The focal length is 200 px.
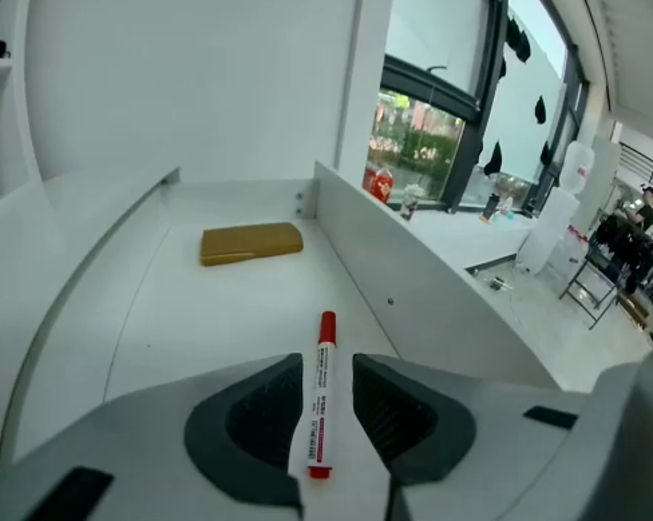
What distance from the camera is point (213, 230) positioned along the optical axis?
28.9cm

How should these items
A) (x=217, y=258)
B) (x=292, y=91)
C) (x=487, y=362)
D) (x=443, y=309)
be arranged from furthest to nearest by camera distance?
1. (x=292, y=91)
2. (x=217, y=258)
3. (x=443, y=309)
4. (x=487, y=362)

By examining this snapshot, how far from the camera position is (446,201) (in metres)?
1.239

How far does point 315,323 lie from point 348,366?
0.057 meters

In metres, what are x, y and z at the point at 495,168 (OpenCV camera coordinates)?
(1.296, -0.697, 1.196)

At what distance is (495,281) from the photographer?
1271mm

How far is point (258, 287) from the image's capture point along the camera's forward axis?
239 millimetres

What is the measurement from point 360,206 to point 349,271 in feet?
0.303

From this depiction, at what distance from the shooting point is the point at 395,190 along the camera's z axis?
110.7 cm

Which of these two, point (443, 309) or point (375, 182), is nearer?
point (443, 309)

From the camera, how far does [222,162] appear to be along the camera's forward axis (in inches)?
16.89

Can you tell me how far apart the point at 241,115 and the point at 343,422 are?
56.6 centimetres

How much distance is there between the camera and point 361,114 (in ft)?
1.582

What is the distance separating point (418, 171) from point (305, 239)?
1.070 m

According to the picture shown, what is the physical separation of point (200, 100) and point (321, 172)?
1.070 ft

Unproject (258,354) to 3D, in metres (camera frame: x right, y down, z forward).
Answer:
(-0.063, 0.088, 0.173)

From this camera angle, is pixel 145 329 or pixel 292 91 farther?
pixel 292 91

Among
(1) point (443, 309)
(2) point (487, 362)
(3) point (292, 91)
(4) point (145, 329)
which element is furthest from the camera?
(3) point (292, 91)

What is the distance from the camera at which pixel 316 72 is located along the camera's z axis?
385mm

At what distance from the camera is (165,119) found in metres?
0.310

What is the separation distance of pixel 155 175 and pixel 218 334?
0.216m

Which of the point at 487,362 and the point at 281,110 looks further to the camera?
the point at 281,110

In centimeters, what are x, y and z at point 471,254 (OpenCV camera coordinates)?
(96.3, -3.7, 117.4)
